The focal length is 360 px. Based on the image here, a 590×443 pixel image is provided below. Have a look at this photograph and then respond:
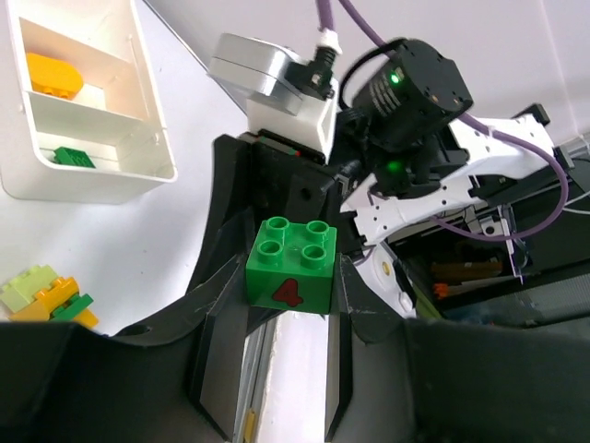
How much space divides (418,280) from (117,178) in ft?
13.734

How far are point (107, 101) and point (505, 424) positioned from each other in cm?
54.1

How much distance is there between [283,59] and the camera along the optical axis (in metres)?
0.169

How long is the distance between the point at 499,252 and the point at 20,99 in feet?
15.688

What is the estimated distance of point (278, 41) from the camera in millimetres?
717

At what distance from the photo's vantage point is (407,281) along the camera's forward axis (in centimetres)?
114.4

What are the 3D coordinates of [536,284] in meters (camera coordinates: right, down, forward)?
(2.591, 0.644, 3.852)

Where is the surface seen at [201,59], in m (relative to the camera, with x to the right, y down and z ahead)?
(-0.195, -0.344, 0.749)

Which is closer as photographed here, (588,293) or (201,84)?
(201,84)

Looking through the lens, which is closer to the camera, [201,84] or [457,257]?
[201,84]

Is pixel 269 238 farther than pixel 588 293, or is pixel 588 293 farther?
pixel 588 293

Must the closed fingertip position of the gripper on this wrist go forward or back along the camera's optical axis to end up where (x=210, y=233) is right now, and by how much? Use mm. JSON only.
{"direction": "forward", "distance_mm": 83}

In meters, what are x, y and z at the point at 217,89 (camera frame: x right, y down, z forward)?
(-0.155, -0.269, 0.716)

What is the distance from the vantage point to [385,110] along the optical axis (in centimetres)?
23.6

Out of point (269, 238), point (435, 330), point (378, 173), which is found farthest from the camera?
point (378, 173)

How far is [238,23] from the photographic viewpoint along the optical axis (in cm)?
70.0

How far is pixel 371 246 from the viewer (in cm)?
63.7

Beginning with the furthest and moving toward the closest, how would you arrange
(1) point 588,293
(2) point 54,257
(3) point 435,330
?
(1) point 588,293 > (2) point 54,257 > (3) point 435,330

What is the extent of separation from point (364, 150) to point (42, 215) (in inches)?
12.71

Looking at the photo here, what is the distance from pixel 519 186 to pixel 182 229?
0.455m

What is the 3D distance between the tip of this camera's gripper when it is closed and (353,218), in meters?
0.493

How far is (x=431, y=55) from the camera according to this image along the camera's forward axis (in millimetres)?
237

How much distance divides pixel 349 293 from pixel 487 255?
480.2cm

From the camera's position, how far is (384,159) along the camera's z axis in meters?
0.303

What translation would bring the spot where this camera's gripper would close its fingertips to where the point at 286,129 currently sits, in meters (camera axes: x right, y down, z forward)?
(0.001, -0.072, 0.062)

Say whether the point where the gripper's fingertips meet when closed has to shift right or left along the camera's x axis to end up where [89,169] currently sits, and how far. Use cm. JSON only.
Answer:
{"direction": "left", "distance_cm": 17.7}

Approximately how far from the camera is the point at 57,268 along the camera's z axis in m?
0.354
